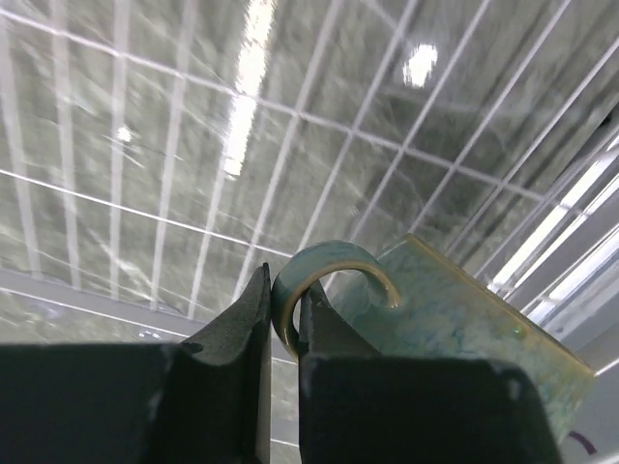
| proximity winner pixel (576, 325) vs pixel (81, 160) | pixel (81, 160) |
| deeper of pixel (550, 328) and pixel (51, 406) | pixel (550, 328) |
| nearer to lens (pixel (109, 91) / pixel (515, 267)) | pixel (109, 91) |
